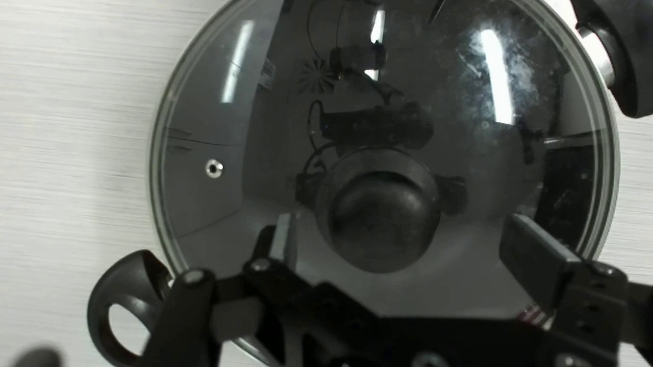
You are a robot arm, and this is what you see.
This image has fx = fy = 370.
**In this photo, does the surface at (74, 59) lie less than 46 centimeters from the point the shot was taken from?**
yes

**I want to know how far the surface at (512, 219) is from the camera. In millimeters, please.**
about 153 millimeters

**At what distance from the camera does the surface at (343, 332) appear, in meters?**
about 0.083 meters

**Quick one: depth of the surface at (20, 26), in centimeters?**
about 29.4 centimeters

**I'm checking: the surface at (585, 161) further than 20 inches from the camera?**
no

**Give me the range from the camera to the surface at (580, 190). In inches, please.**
about 8.4 inches

